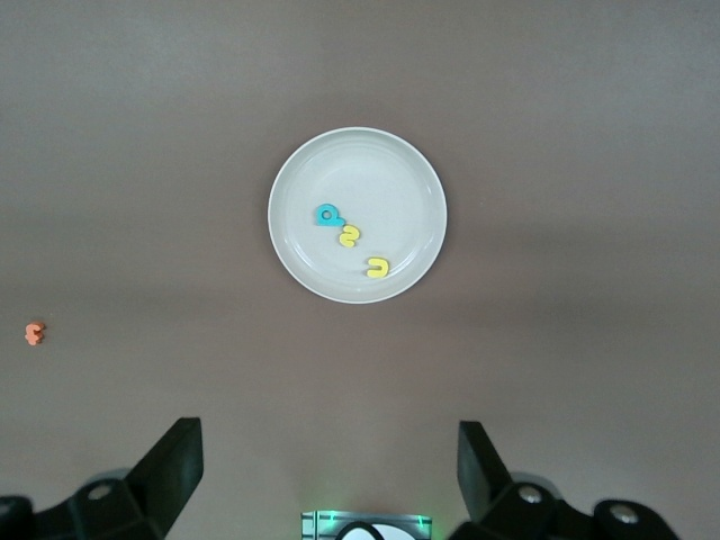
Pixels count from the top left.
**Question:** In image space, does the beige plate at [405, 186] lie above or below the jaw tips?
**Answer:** above

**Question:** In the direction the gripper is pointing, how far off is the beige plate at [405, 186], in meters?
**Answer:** 0.339 meters

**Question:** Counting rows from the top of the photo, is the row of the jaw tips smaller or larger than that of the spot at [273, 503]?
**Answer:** smaller

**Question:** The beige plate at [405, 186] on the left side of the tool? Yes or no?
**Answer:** no

